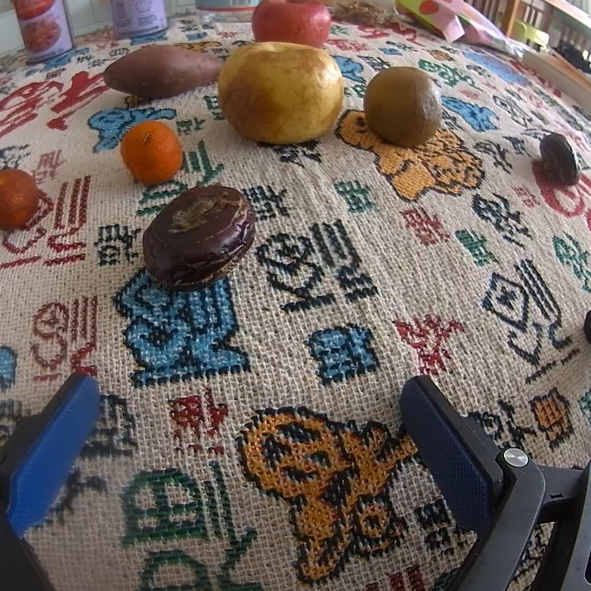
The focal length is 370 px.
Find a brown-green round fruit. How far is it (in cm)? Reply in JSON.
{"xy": [403, 100], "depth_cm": 16.7}
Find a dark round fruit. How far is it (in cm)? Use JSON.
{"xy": [199, 237], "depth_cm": 11.7}
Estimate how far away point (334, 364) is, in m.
0.115
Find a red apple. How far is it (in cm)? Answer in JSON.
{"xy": [295, 18], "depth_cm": 23.2}
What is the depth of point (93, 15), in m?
1.851
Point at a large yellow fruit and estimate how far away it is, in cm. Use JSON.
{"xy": [278, 90], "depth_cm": 15.3}
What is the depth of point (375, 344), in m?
0.118
